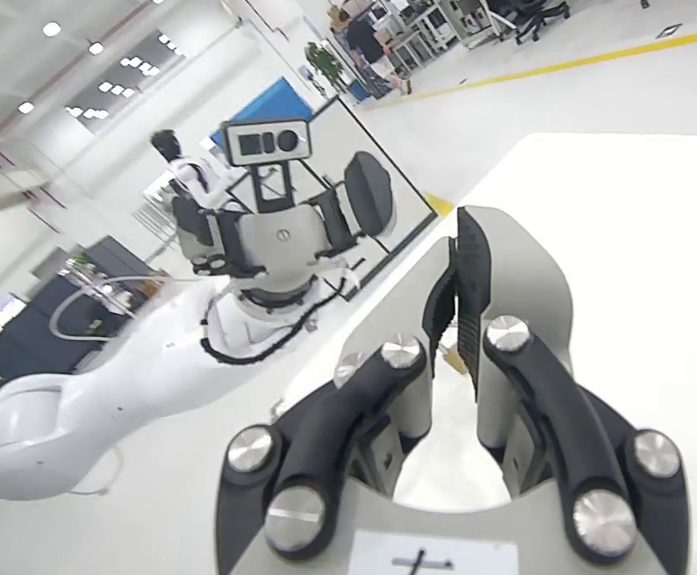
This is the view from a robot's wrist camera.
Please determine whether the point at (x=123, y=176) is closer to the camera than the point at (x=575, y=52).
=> no
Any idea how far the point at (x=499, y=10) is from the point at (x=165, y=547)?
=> around 5.24 meters
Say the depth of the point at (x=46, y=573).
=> around 2.99 meters
